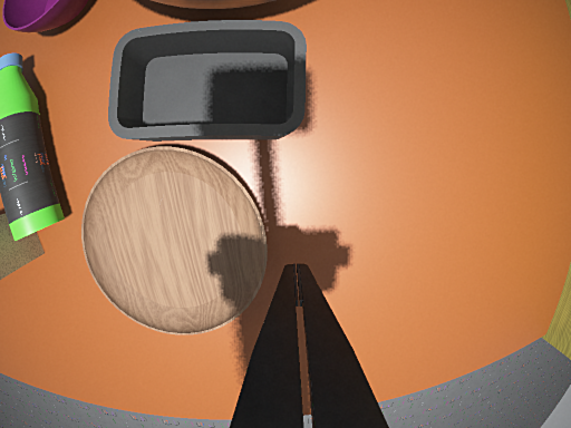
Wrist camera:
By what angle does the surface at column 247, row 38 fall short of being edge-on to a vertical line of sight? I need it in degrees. 0
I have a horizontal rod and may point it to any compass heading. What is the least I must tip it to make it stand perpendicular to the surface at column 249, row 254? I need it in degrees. 59
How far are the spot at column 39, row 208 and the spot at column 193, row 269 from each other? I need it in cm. 14.5
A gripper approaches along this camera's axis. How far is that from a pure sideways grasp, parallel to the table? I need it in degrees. 76
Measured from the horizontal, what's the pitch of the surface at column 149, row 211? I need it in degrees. 0
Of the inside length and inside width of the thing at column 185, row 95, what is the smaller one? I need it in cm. 6.3
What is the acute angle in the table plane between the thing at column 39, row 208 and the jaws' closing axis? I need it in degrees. 75
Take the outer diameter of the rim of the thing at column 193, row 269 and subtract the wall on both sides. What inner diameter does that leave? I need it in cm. 15.7
